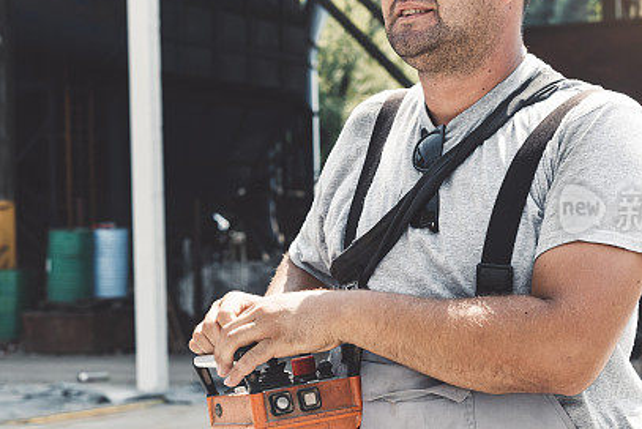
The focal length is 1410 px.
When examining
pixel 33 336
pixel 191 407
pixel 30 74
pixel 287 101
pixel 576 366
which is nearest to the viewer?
pixel 576 366

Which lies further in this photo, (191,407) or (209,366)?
(191,407)

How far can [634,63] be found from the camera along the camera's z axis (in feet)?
55.2

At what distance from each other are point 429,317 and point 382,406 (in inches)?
9.0

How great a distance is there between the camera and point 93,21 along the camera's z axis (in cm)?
2057

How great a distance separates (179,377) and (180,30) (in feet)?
31.2

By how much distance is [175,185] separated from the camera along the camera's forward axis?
929 inches

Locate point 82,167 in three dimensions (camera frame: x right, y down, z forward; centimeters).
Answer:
(-388, -76, 2281)

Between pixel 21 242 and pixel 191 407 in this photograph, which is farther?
pixel 21 242

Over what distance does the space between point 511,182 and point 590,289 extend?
21 cm

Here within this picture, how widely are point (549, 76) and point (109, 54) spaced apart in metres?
19.4

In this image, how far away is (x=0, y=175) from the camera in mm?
19277

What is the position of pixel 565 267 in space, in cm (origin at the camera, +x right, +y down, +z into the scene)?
(33, 7, 191)

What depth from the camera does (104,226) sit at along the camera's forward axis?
1934 centimetres

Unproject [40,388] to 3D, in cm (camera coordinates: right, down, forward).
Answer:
(-280, 174, 1394)

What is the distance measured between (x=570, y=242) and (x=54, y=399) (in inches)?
462

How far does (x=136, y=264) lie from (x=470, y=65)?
1137cm

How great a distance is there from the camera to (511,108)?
2.10 metres

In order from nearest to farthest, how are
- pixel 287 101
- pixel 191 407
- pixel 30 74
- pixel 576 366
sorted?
pixel 576 366 < pixel 191 407 < pixel 30 74 < pixel 287 101

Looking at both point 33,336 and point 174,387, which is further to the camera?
point 33,336

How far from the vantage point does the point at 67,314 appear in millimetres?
18412

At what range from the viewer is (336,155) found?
239 centimetres

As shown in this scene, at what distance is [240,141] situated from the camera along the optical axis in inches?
989
